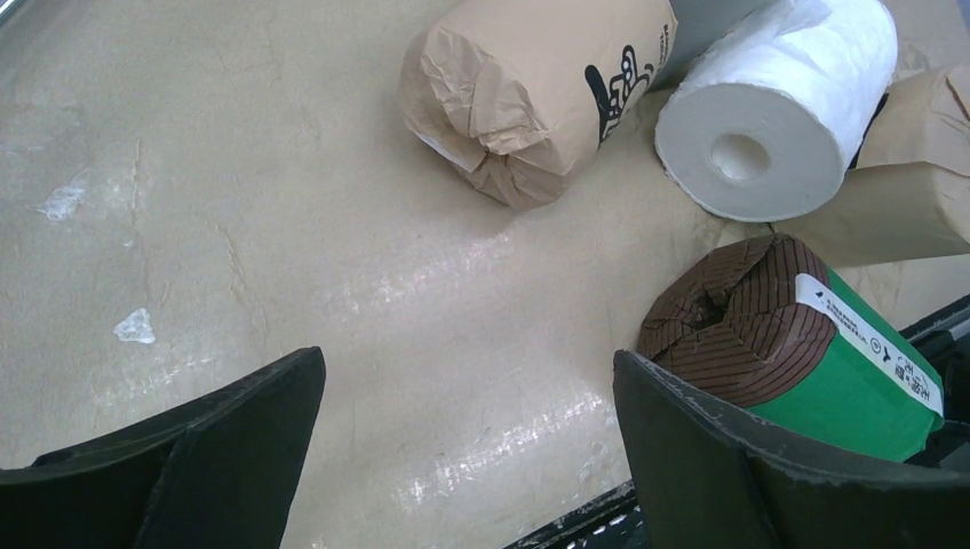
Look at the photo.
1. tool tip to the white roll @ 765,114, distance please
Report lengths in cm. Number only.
22.9
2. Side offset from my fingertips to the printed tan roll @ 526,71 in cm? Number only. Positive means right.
+2.3
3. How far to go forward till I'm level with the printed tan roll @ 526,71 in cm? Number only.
12.8
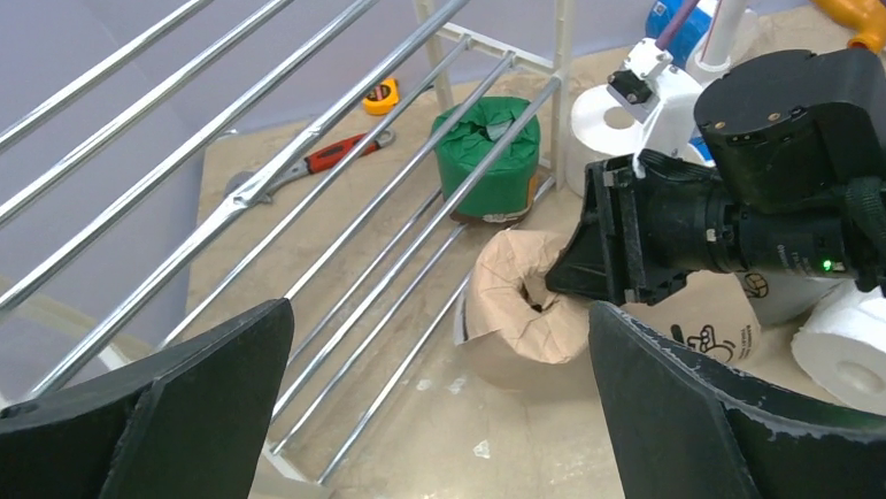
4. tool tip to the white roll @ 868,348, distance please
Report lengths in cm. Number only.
43.4
